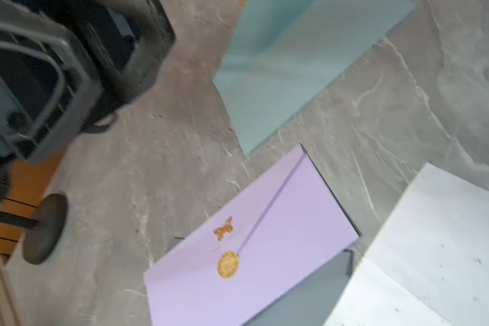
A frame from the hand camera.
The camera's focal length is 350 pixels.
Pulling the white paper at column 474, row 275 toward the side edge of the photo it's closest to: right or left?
right
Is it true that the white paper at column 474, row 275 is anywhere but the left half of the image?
yes
